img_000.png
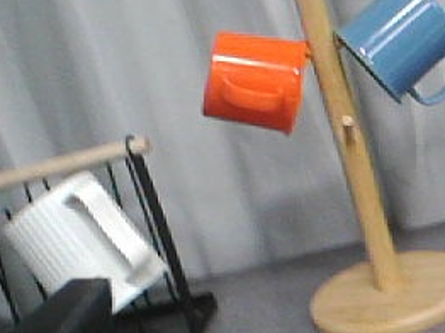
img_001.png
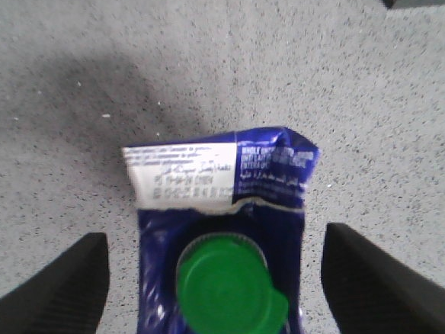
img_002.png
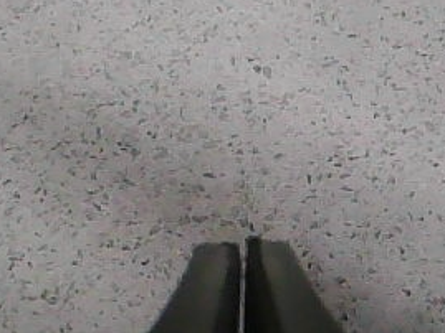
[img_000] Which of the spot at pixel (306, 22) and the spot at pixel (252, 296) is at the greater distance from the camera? the spot at pixel (252, 296)
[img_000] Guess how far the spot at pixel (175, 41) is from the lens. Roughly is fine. 82cm
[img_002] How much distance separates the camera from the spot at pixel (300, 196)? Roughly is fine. 24cm
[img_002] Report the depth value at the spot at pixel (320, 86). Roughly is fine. 26cm
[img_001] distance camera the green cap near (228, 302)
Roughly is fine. 12cm
